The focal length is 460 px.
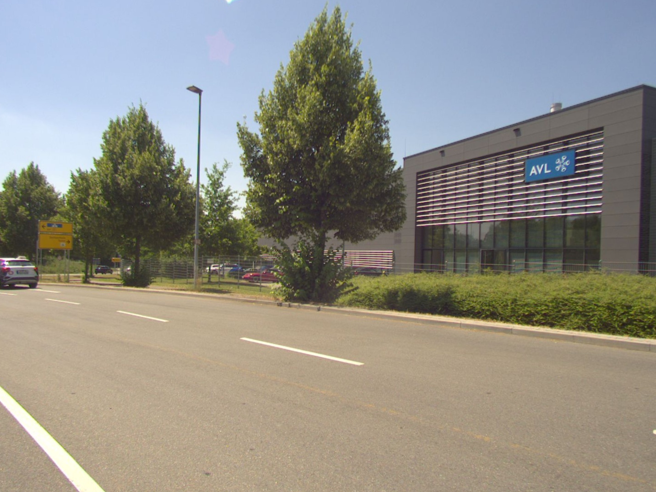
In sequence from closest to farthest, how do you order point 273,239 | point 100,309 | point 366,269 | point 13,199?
point 100,309
point 273,239
point 366,269
point 13,199

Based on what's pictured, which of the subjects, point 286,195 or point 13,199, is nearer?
point 286,195

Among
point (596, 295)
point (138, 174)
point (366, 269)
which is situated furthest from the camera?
point (138, 174)

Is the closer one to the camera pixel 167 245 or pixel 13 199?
pixel 167 245

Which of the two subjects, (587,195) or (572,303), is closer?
(572,303)

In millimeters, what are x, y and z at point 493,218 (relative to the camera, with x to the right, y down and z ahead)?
(11785, -1876, 33703)

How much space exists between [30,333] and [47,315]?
10.6ft

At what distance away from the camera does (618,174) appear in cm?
2581

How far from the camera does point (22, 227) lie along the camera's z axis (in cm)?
4297

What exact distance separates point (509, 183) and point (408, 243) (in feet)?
37.3

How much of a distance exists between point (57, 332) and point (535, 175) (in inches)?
1162

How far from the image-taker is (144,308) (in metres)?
12.7

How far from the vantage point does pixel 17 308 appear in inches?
512

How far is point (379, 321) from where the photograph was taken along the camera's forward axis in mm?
9832

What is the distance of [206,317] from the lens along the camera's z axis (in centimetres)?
1070

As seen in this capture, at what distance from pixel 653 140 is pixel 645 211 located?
12.0 ft

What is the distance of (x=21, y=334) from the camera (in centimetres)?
850

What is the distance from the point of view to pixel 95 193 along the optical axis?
76.8 feet

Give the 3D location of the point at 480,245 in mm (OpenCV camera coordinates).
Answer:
(11547, -20, 35678)

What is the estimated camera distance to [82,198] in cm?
2355

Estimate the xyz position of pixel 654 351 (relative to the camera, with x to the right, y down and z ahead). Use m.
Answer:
(4.48, 1.41, 6.57)

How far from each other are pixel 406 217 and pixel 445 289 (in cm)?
264

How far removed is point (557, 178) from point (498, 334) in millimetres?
25804
